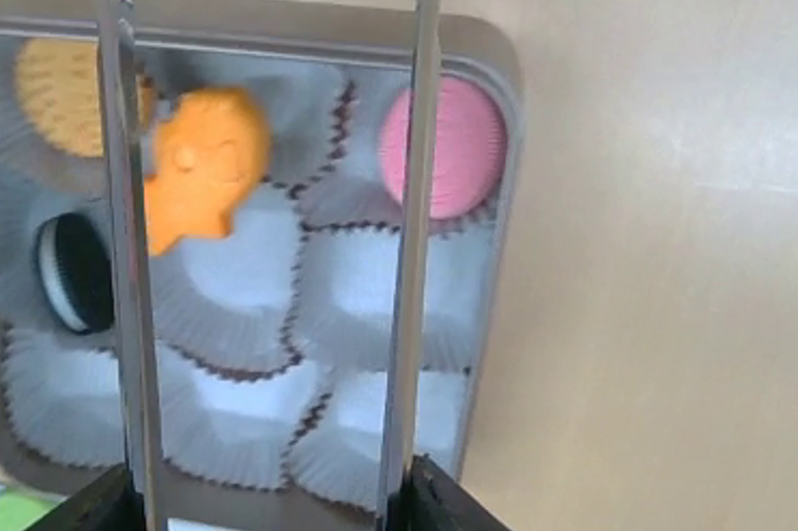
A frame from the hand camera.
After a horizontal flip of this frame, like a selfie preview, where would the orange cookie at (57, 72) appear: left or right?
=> right
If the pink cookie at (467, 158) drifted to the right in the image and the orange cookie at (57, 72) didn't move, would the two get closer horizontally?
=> no
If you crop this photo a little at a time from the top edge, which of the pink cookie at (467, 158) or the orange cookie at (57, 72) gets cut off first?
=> the orange cookie
